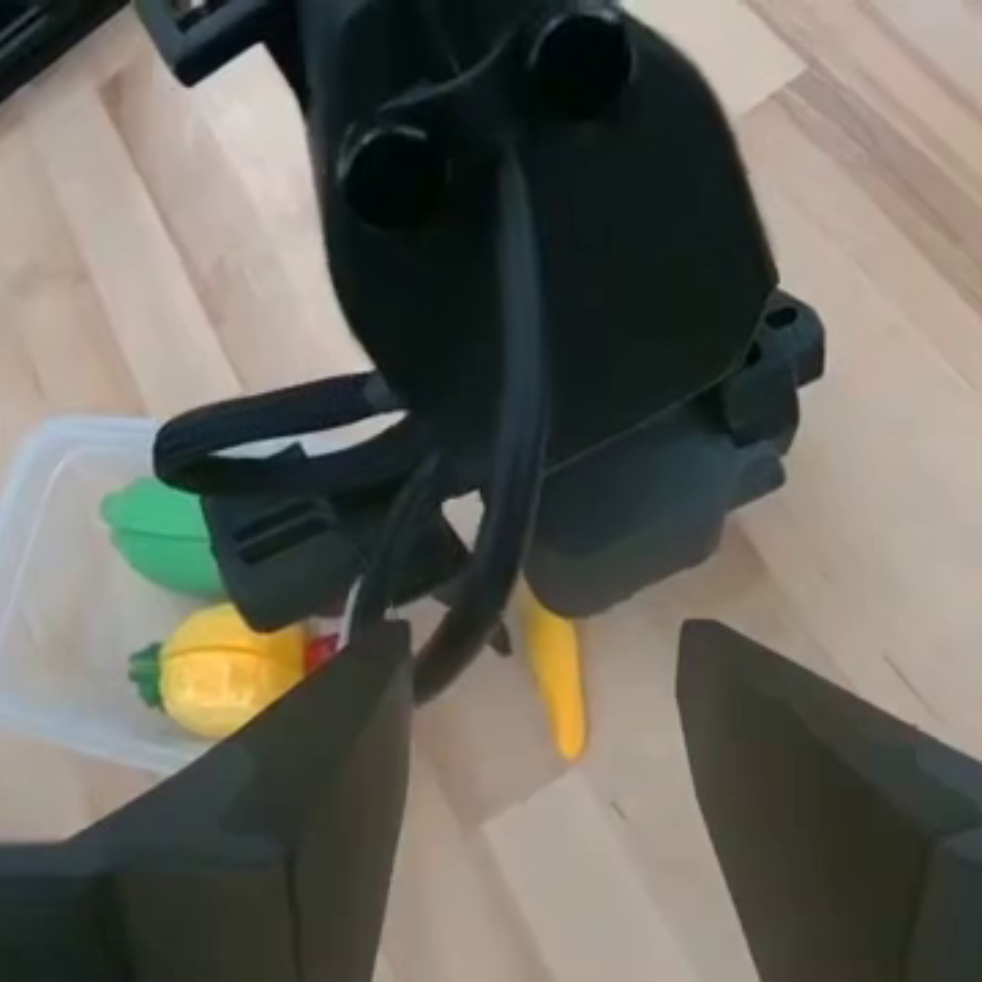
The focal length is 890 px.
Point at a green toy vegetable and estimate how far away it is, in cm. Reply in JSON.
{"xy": [162, 541], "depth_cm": 33.0}
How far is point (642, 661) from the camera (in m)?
0.306
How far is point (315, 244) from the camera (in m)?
0.412
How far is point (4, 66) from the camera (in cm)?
51.0
